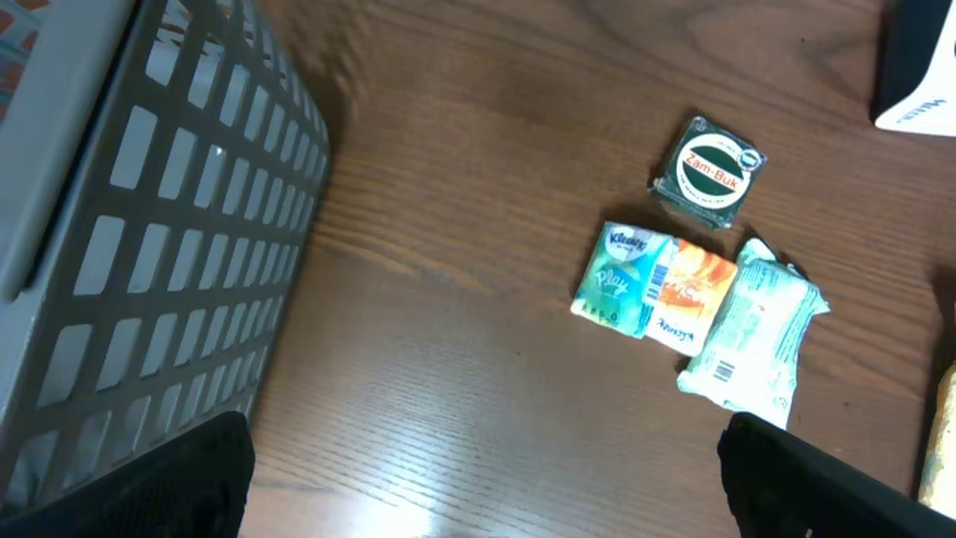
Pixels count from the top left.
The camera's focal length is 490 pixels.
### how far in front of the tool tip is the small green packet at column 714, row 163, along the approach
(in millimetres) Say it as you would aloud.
two hundred eighty-five millimetres

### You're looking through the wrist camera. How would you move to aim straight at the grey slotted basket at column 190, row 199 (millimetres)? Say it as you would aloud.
left: one hundred twenty millimetres, up: eleven millimetres

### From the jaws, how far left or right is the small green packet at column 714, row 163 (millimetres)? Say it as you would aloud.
right: one hundred seventy-three millimetres

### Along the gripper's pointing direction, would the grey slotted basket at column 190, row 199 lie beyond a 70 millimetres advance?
yes

